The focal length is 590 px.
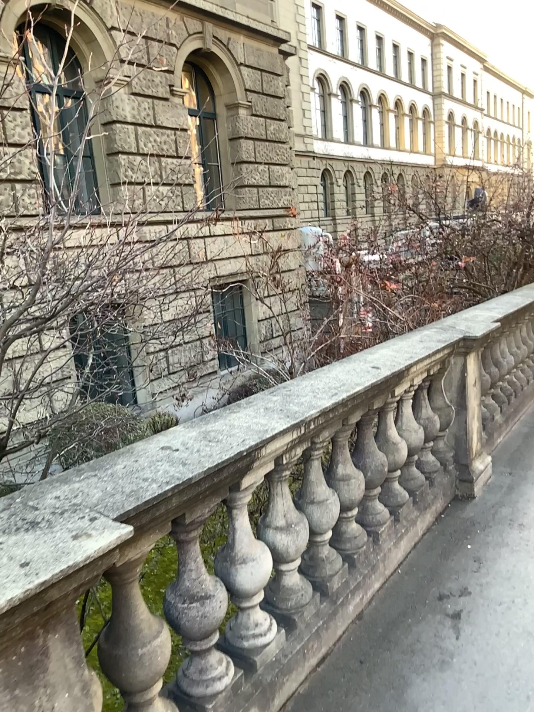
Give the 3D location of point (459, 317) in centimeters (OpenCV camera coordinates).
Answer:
(119, -19, 364)

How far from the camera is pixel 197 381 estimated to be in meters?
2.67

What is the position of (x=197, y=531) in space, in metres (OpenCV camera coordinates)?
(-0.22, 0.58, 1.86)

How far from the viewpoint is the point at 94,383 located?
2217 millimetres

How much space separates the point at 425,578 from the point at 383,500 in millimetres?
408

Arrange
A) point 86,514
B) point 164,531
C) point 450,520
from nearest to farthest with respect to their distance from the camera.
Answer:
1. point 86,514
2. point 164,531
3. point 450,520

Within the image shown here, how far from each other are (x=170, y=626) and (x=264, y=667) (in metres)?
0.46

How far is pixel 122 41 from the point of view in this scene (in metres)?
1.93

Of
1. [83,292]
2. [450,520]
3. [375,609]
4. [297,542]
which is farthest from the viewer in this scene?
[450,520]

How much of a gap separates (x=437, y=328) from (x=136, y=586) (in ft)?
7.81

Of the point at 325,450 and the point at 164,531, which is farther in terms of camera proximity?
the point at 325,450

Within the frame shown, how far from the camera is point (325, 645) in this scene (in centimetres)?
233

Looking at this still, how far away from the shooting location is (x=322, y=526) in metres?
2.46

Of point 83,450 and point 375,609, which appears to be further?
point 375,609

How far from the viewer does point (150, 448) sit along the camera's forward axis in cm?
173

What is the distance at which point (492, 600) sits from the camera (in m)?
2.63

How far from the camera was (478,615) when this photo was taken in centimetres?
254

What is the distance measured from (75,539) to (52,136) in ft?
3.97

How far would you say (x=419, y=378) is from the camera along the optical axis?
324 cm

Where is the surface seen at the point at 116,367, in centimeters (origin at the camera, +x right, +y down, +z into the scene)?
(-56, 7, 221)

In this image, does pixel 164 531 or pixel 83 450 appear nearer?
pixel 164 531

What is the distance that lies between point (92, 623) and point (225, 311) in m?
2.71

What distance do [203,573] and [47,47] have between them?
61.8 inches
